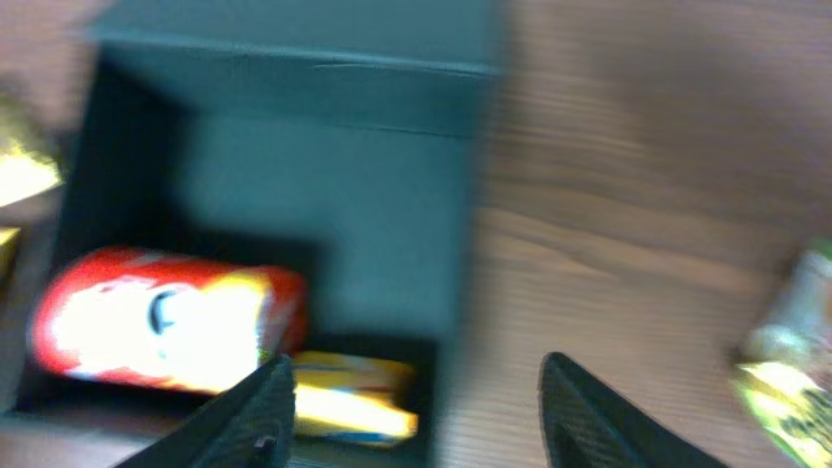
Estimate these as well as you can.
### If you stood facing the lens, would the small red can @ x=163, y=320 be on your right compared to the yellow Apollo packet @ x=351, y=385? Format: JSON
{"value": "yes"}

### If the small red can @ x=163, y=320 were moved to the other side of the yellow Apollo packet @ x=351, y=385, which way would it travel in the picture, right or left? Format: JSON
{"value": "right"}

